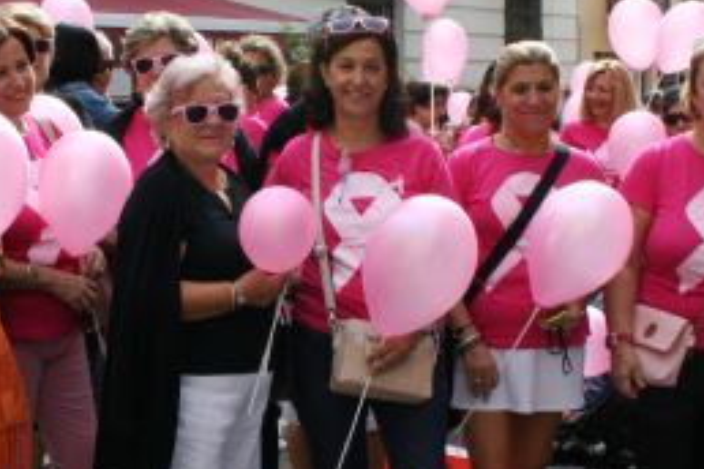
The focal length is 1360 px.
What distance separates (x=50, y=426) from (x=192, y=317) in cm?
88

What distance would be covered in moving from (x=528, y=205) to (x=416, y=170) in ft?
1.36

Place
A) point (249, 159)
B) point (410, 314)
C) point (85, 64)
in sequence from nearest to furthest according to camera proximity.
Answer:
point (410, 314), point (249, 159), point (85, 64)

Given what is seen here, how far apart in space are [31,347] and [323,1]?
1243cm

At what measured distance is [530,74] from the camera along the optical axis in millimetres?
3879

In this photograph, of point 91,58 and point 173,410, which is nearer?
point 173,410

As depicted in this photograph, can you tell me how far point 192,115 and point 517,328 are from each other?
1.13 m

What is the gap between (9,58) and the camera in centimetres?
381

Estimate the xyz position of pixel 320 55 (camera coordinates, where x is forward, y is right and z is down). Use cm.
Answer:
(364, -9, -47)

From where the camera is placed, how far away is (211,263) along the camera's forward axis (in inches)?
137

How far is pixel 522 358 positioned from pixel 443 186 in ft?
1.90

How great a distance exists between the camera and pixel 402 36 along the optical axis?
1747 centimetres

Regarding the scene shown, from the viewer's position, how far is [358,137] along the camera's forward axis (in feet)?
11.9

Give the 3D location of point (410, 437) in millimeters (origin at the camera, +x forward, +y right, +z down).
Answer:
(3613, 152, 536)

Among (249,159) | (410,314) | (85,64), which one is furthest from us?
(85,64)

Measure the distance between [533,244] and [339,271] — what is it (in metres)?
0.53

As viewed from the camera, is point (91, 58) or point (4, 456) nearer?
point (4, 456)

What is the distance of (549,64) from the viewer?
153 inches

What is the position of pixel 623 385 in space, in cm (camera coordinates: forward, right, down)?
(378, 73, 41)

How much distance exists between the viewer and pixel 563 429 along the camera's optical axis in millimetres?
5314

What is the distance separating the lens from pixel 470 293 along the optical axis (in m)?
3.91

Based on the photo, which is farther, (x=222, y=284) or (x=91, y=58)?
(x=91, y=58)

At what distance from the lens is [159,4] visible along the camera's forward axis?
11.4 meters
